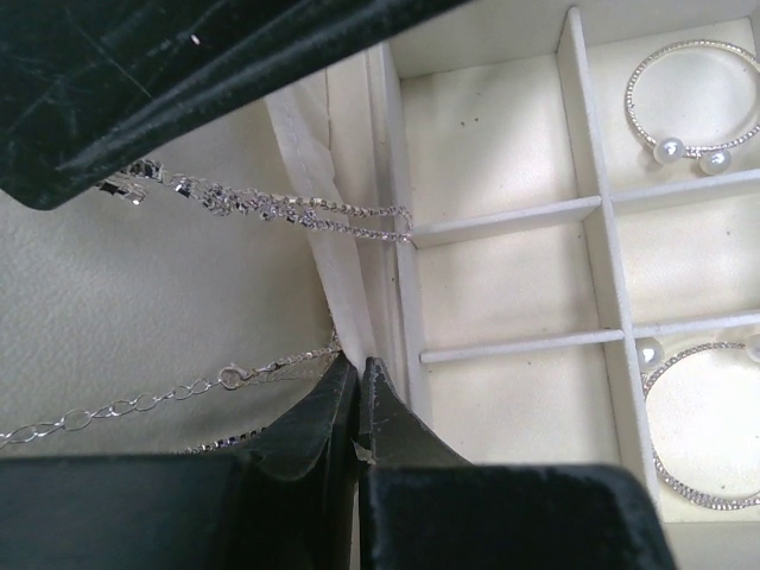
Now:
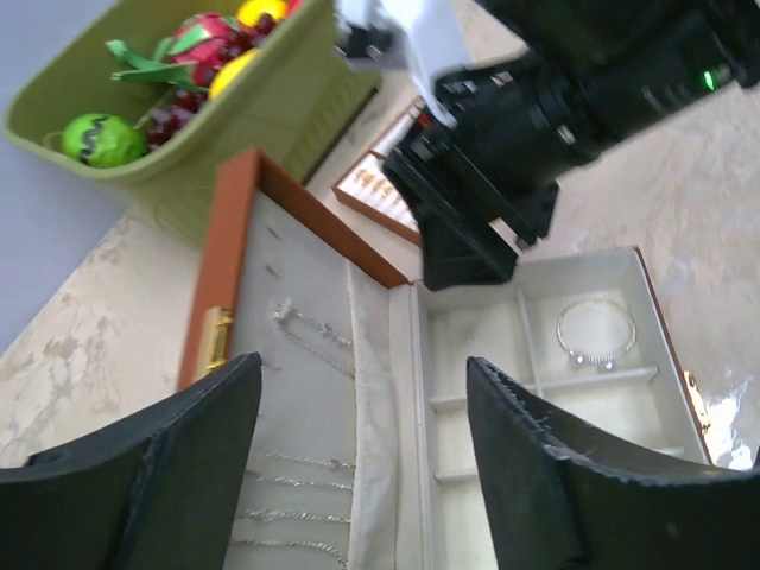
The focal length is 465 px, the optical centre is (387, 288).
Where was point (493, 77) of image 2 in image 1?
moved
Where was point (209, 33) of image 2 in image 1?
out of view
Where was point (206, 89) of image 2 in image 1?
out of view
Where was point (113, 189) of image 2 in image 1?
out of view
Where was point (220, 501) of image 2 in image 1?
on the gripper
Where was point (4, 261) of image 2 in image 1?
out of view
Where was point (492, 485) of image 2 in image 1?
on the gripper
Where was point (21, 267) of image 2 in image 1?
out of view
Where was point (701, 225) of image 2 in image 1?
out of view
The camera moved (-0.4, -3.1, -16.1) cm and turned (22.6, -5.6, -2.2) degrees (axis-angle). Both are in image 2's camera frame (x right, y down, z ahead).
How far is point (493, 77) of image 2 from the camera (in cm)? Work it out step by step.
In image 1: it moved, so can't triangulate
Depth ≈ 22.1 cm
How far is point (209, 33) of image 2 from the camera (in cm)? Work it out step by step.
In image 1: out of view, so can't triangulate
Depth ≈ 53.6 cm
